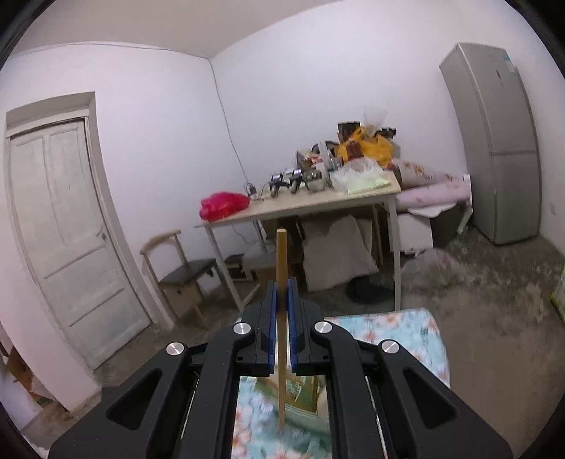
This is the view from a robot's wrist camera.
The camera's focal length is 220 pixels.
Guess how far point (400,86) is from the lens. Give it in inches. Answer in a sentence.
The camera is separated from point (400,86) by 58.4in.
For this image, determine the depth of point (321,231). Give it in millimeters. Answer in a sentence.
From the lens, point (321,231) is about 1589mm away.
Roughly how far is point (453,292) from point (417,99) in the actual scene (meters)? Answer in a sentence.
The distance of point (453,292) from point (417,99) is about 1.719m.
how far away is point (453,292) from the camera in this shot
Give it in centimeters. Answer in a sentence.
Point (453,292) appears at a camera distance of 99.0cm.
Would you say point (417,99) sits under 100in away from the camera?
Yes.
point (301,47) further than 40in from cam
Yes.
